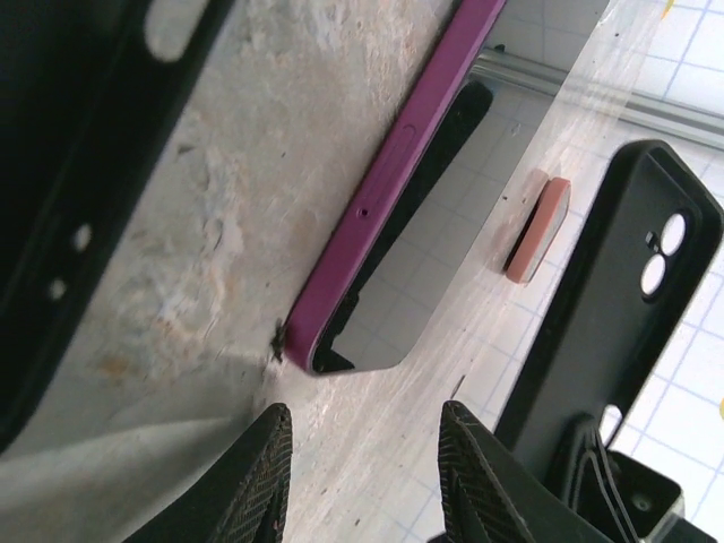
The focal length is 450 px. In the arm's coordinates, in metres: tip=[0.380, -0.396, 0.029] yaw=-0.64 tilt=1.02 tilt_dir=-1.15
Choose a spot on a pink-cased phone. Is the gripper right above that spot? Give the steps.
Pink-cased phone: at (360, 225)
Spot straight below the gripper: (296, 378)
Error right in the image: about 0.021 m
Error up in the image: about 0.036 m
Image right, in the arm's axes = (cos(yaw), sin(yaw)) = (cos(-0.64), sin(-0.64)) = (0.802, -0.597)
Image up, in the arm's axes = (-sin(yaw), cos(yaw)) = (0.597, 0.802)
Move = error right * image right + error up * image up = 0.021 * (0.802, -0.597) + 0.036 * (0.597, 0.802) = (0.038, 0.016) m
Target = tip + move = (0.380, -0.396) + (0.038, 0.016) = (0.418, -0.380) m
Length of the move = sqrt(0.038^2 + 0.016^2) = 0.041 m
Lined up (within 0.02 m)? 0.041 >= 0.02, so no
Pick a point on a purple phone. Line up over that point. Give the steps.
Purple phone: at (335, 319)
Spot straight below the gripper: (296, 378)
Error right in the image: about 0.008 m
Error up in the image: about 0.021 m
Image right, in the arm's axes = (cos(yaw), sin(yaw)) = (cos(-0.64), sin(-0.64)) = (0.802, -0.597)
Image up, in the arm's axes = (-sin(yaw), cos(yaw)) = (0.597, 0.802)
Move = error right * image right + error up * image up = 0.008 * (0.802, -0.597) + 0.021 * (0.597, 0.802) = (0.019, 0.012) m
Target = tip + move = (0.380, -0.396) + (0.019, 0.012) = (0.399, -0.384) m
Length of the move = sqrt(0.019^2 + 0.012^2) = 0.022 m
Already lined up (within 0.02 m)? 0.022 >= 0.02, so no
